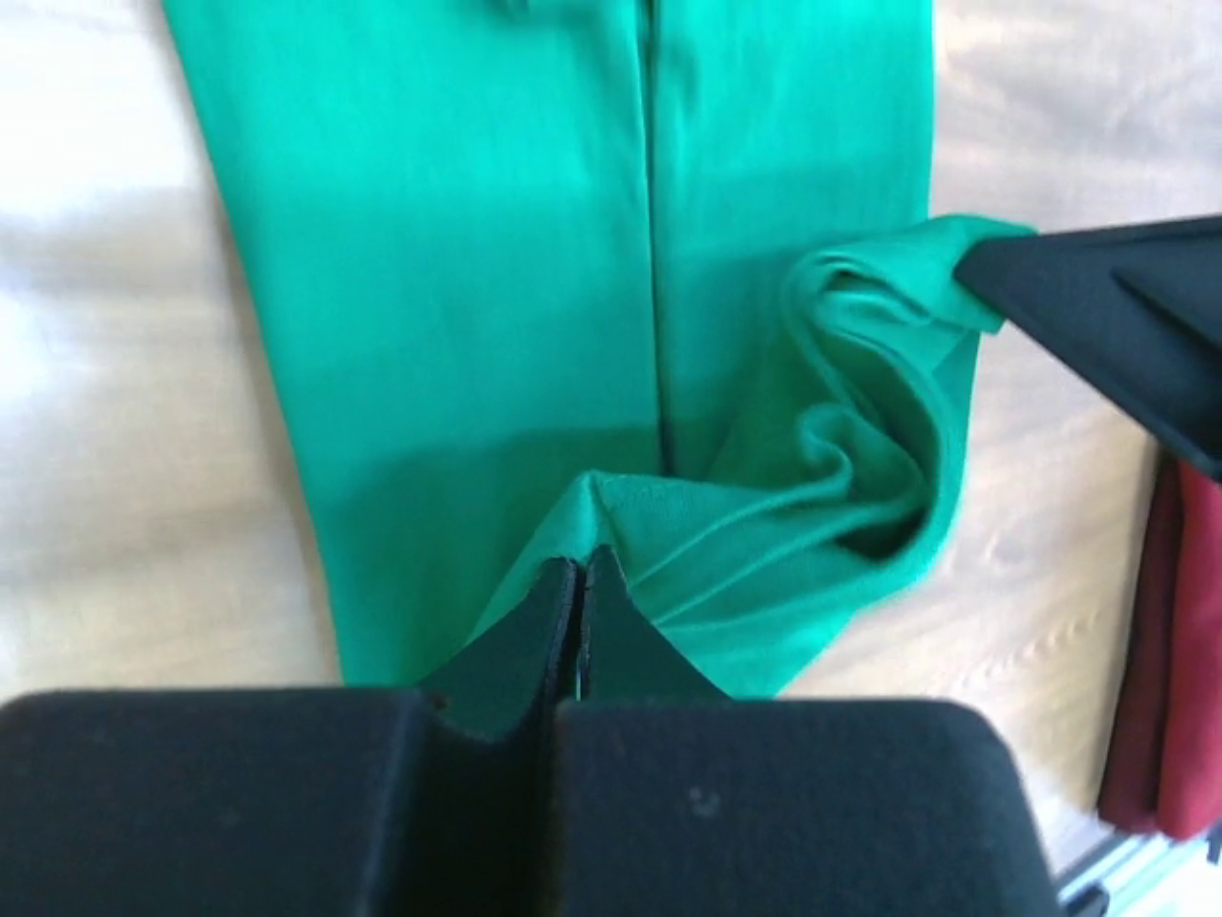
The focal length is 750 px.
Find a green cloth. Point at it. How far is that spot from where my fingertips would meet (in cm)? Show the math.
Where the fingertips would meet: at (583, 562), depth ≈ 14.9 cm
Green cloth: at (524, 220), depth ≈ 19.8 cm
Ahead = object depth − fingertip depth = 19.8 − 14.9 = 4.9 cm
Right of the fingertips ≈ -1.8 cm
Down from the fingertips ≈ -8.4 cm
Total distance = √(ahead² + right² + down²) = √(4.9² + (-1.8)² + (-8.4)²) = 9.9 cm
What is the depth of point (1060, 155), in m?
0.329
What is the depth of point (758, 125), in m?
0.231
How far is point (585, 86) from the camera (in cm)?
19.9
